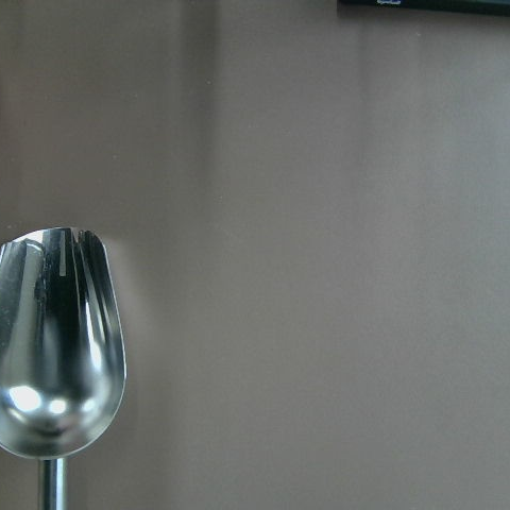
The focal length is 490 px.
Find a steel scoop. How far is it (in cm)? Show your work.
Position in the image: (48, 352)
Edge pixels: (34, 458), (77, 229)
Apparent size = sqrt((77 - 34)^2 + (458 - 229)^2) = 233 px
Physical size ≈ 14.9 cm
Depth = focal length * physical size / apparent size = 490 * 14.9 / 233 = 31.3 cm
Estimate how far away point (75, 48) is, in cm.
34.2
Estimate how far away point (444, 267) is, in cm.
34.7
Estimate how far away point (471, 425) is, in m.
0.350
